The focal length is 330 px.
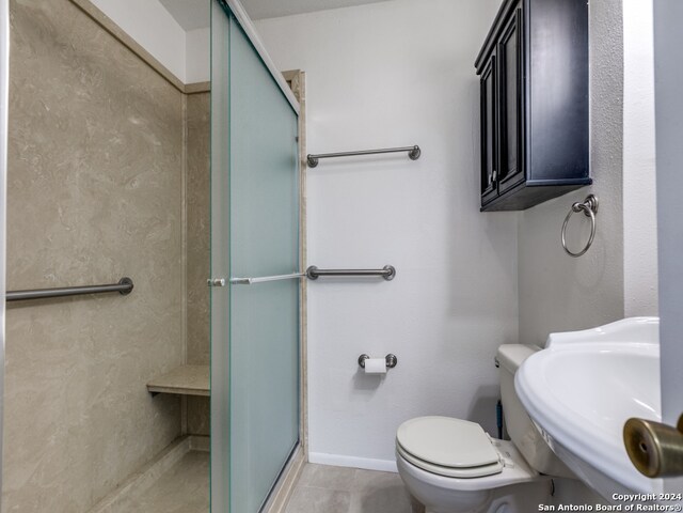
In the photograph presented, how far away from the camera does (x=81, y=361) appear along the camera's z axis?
4.31ft

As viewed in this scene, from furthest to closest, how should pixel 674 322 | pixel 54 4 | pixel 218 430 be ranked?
pixel 54 4
pixel 218 430
pixel 674 322

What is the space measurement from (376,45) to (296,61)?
1.44 ft

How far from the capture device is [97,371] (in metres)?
1.39

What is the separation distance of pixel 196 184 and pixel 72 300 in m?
0.94

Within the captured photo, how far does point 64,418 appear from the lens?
123cm

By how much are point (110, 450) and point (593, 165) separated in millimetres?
2160

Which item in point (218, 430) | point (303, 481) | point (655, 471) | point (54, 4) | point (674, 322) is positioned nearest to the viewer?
point (655, 471)

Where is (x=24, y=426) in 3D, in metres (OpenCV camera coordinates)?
(-1.06, 0.57, 1.09)

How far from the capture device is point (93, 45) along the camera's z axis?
137 cm

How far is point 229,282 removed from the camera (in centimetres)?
97

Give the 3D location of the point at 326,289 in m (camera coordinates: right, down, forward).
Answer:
(-0.08, 0.18, 1.76)

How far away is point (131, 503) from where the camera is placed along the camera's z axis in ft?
4.84

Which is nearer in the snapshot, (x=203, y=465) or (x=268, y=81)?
(x=268, y=81)

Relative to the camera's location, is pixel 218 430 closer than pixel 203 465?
Yes

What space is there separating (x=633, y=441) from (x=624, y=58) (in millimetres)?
1059

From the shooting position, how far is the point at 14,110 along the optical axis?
1075 mm

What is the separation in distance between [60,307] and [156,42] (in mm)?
1427

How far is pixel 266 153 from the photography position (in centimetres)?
131

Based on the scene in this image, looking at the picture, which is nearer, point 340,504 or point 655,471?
point 655,471

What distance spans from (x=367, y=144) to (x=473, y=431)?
140 cm

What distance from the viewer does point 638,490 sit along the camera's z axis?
1.06 ft

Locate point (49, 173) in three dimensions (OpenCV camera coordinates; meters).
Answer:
(-1.07, -0.30, 1.20)
